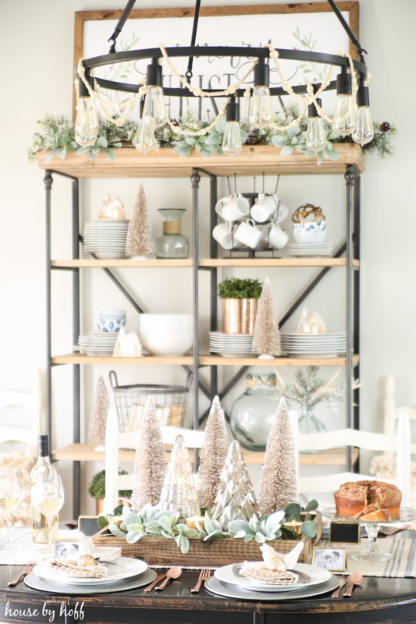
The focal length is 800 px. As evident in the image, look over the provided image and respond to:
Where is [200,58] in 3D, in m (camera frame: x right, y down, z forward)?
(-0.03, -1.08, 3.42)

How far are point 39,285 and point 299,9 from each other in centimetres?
163

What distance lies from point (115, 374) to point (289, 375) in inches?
29.4

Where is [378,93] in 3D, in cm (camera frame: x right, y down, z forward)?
(71, -92, 336)

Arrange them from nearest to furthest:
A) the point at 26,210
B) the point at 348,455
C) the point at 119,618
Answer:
the point at 119,618 < the point at 348,455 < the point at 26,210

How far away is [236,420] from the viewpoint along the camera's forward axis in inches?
126

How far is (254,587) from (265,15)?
102 inches

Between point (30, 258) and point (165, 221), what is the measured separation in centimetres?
70

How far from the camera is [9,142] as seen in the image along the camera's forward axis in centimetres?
361

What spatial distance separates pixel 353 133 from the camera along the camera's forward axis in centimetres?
171

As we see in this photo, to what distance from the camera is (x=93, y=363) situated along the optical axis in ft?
10.6

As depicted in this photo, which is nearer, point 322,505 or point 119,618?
point 119,618

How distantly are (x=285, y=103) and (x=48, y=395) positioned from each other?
1557 mm

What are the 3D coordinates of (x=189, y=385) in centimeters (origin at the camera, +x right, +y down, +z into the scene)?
(-8, 32, 345)

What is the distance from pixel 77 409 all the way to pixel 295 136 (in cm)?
152

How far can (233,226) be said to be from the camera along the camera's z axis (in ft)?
10.6

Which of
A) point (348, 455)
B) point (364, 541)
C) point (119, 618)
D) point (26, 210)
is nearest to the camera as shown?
point (119, 618)

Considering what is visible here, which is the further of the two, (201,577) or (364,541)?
(364,541)

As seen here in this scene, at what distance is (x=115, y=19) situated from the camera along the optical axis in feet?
11.4

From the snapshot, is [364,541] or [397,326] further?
[397,326]

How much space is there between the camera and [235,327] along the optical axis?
10.5ft

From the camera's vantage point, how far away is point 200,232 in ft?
11.4

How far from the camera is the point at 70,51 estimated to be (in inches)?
140
